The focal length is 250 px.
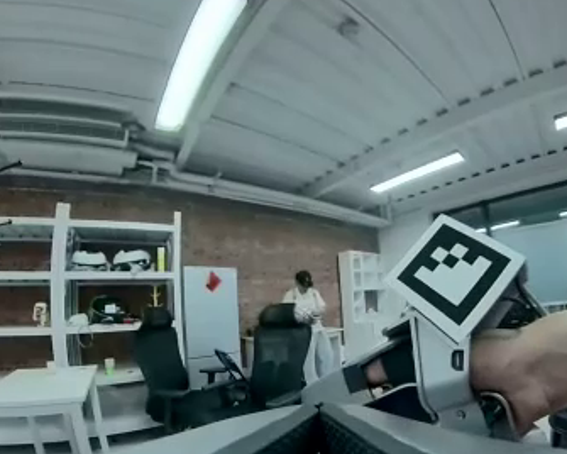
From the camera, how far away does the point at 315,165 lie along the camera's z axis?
3425 mm

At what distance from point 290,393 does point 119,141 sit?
2.52 meters

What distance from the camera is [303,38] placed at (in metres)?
1.69

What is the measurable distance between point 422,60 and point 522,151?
2357 millimetres

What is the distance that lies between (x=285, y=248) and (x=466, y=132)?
280.4 centimetres

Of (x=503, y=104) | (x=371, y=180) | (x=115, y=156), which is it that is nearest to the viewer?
(x=503, y=104)

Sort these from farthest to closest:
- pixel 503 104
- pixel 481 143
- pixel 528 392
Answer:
pixel 481 143, pixel 503 104, pixel 528 392

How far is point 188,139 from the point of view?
97.39 inches

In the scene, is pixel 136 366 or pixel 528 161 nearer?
pixel 136 366

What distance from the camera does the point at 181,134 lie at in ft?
8.66

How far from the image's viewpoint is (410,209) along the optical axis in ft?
14.67

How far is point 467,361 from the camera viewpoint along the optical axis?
99mm

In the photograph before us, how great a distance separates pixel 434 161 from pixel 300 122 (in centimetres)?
150.4

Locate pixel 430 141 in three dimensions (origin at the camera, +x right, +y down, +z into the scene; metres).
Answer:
(1.531, -0.970, 2.462)

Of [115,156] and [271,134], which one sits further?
[271,134]

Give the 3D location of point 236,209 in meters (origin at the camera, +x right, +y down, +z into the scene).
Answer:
(-0.633, -0.243, 3.466)

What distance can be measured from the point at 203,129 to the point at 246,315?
7.259 feet

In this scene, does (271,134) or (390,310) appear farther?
(390,310)

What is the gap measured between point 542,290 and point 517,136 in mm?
2452

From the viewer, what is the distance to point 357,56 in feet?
5.96

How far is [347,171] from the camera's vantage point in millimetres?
3339

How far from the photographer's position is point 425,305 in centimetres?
12.6

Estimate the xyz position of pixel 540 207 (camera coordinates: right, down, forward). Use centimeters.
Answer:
(405.5, -51.8, 296.1)
